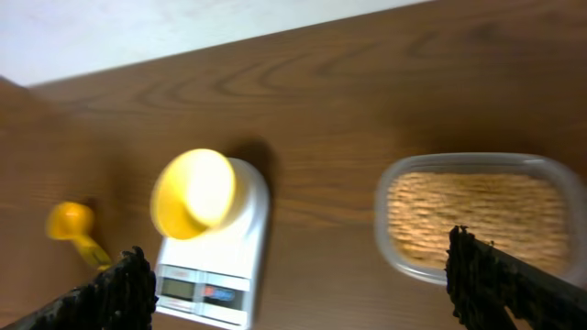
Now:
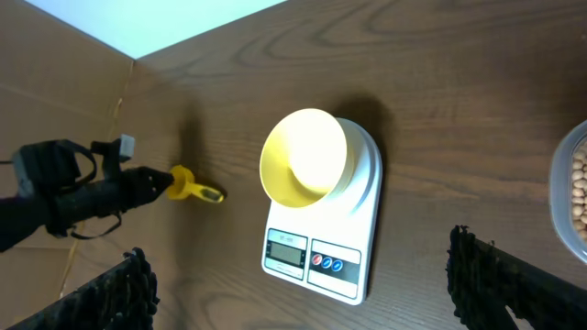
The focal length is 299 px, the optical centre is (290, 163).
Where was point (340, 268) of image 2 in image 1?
[232, 297]
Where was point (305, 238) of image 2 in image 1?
[197, 271]
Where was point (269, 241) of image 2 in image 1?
[162, 278]
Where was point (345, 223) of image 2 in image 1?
[235, 253]
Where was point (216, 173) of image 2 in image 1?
[111, 211]
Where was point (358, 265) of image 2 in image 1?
[247, 292]
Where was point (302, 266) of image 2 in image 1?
[194, 299]
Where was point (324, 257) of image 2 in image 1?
[215, 288]
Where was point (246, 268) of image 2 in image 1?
hidden
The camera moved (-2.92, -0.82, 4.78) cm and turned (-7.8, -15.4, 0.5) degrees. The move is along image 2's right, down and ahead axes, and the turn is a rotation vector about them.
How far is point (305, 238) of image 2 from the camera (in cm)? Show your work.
Same point in image 1: (197, 271)
Lens distortion: small
With the camera's turn undone = (197, 271) rotated by (7.8, 15.4, -0.5) degrees = (283, 224)
Disparity in x = 283 − 305 = -22 px
Pixels from centre = 283 − 290 = -7 px
Depth = (focal length × move right − pixels from centre × move ahead) / disparity = (299 × (-2.92) − (-7) × 4.78) / (-22) = (-873.08 − (-33.46)) / (-22) = -839.62 / (-22) = 38.2 cm
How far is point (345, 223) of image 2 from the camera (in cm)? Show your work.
Same point in image 1: (235, 253)
Lens distortion: small
With the camera's turn undone = (235, 253) rotated by (7.8, 15.4, -0.5) degrees = (317, 209)
Disparity in x = 317 − 345 = -28 px
Pixels from centre = 317 − 290 = 27 px
Depth = (focal length × move right − pixels from centre × move ahead) / disparity = (299 × (-2.92) − 27 × 4.78) / (-28) = (-873.08 − 129.06) / (-28) = -1002.14 / (-28) = 35.8 cm
